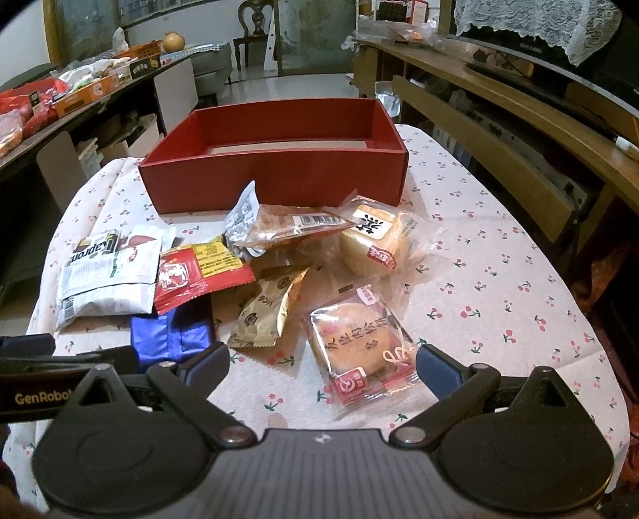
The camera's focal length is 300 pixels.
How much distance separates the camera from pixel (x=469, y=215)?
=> 0.31 meters
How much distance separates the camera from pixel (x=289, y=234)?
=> 0.20 meters
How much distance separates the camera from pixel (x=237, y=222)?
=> 0.25 meters
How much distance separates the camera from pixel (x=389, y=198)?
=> 0.30 meters
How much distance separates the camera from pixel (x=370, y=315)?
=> 0.20 meters
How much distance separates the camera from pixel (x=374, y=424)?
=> 0.18 meters
